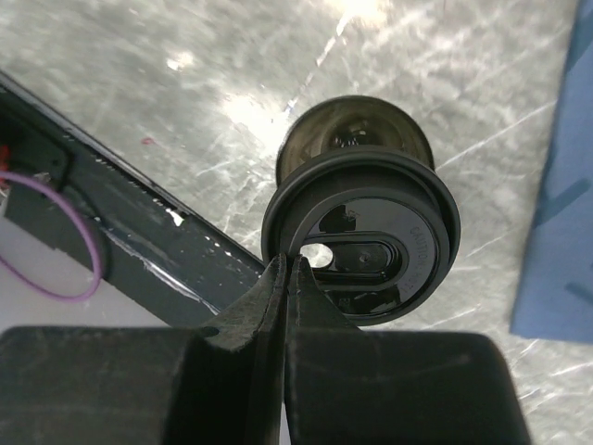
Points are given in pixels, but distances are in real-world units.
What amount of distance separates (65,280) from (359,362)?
45.7 cm

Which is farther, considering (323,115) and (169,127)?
(169,127)

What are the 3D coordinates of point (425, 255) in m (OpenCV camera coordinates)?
(0.051, 0.014, 0.151)

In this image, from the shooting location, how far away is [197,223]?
1.131 feet

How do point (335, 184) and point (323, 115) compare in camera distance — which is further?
point (323, 115)

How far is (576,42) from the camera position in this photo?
23.4 cm

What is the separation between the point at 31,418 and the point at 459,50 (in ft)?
0.966

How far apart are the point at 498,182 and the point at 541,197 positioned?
1.21 inches

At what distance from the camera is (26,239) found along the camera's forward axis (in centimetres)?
39.0

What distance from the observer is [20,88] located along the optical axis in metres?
0.337

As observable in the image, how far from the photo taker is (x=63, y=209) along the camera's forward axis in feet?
1.153

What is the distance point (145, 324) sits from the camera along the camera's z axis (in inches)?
15.53

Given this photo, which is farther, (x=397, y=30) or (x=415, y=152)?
(x=397, y=30)

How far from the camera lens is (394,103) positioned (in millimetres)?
275

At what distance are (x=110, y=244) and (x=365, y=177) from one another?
1.039 feet

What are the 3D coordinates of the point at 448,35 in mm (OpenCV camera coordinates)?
(102, -130, 253)

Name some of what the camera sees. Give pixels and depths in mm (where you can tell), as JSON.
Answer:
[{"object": "takeout coffee", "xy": [357, 140]}, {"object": "lid", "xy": [370, 256], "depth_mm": 156}]

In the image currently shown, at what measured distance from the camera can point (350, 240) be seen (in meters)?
0.149
